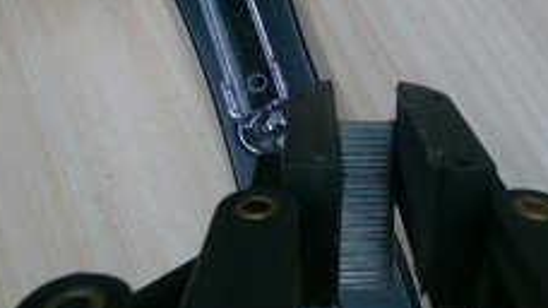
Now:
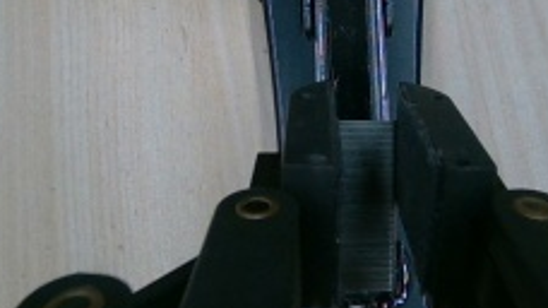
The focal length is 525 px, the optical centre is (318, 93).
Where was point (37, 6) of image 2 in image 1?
[0, 30]
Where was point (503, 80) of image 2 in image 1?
out of view
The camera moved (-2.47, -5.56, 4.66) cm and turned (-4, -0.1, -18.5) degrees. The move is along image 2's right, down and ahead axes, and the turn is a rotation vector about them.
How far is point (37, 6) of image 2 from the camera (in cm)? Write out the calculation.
In image 1: (0, 30)
Lens distortion: small
Corrected for the turn = (0, 30) rotated by (4, 0.1, 18.5) degrees = (39, -107)
Shift in y = -107 − 6 = -113 px
Pixels from centre = -107 − 93 = -200 px
Depth = (focal length × move down − pixels from centre × move ahead) ÷ shift = (525 × (-5.56) − (-200) × 4.66) ÷ (-113) = (-2919 − (-932)) ÷ (-113) = -1987 ÷ (-113) = 17.6 cm
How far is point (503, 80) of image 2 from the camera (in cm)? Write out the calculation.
In image 1: out of view, so can't triangulate
Estimated depth ≈ 16.6 cm
